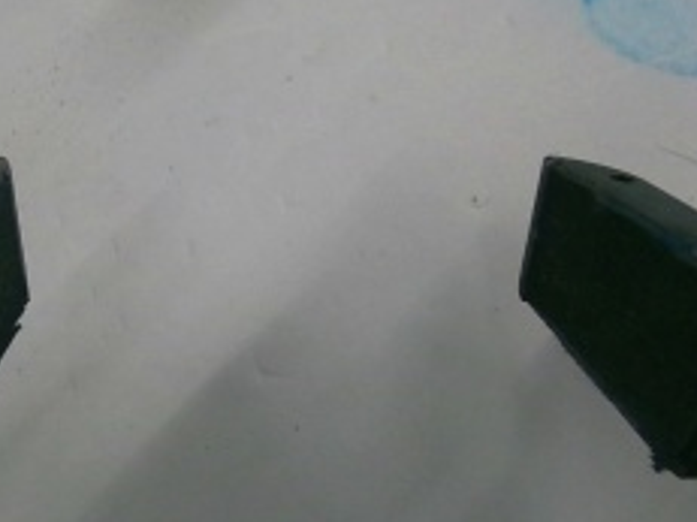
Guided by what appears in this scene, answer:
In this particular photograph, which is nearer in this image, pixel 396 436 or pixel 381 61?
pixel 396 436

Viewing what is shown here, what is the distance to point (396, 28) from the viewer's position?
15.4 centimetres

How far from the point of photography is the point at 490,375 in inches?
4.55

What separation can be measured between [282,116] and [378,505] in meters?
0.08

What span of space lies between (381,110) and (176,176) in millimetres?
48

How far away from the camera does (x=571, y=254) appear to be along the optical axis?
0.10m

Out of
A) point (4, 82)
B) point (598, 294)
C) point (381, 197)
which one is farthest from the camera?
point (4, 82)

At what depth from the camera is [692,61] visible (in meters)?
0.14

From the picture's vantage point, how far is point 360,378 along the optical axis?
0.12 meters

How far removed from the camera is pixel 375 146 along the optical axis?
14.0cm

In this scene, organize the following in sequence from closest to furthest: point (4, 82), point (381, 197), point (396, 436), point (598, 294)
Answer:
1. point (598, 294)
2. point (396, 436)
3. point (381, 197)
4. point (4, 82)

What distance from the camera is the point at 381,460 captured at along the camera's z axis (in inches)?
4.37

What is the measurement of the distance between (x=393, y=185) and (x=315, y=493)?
61 millimetres

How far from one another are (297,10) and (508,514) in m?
0.12

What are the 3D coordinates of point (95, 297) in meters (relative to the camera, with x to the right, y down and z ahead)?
(-0.053, 0.008, 0.131)

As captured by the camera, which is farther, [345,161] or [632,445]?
[345,161]

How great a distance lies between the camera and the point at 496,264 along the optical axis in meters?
0.12

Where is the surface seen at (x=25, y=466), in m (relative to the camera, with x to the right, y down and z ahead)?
(-0.060, 0.039, 0.116)

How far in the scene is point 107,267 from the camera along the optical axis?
0.13m

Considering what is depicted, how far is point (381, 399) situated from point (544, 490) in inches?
1.10

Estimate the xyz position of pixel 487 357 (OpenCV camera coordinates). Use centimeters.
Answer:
(2.3, 1.6, 11.7)

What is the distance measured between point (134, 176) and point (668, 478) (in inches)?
4.53
